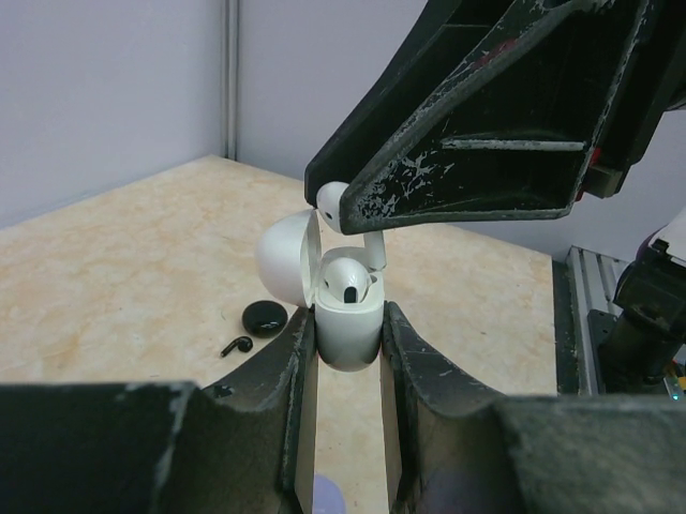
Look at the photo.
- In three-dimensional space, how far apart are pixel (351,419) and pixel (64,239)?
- 0.445 metres
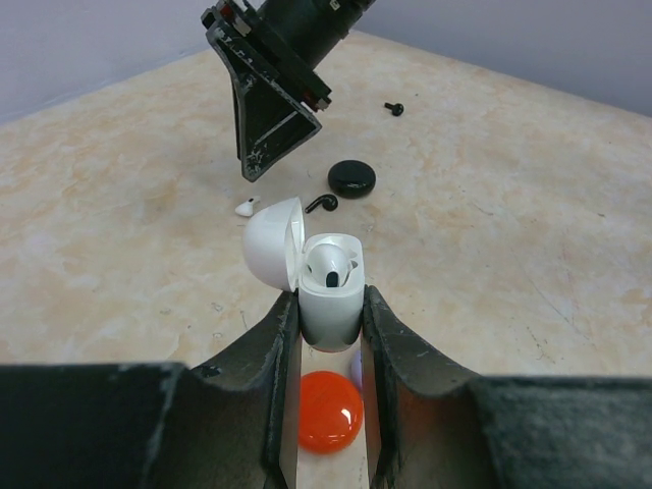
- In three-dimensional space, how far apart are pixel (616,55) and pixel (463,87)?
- 0.231 metres
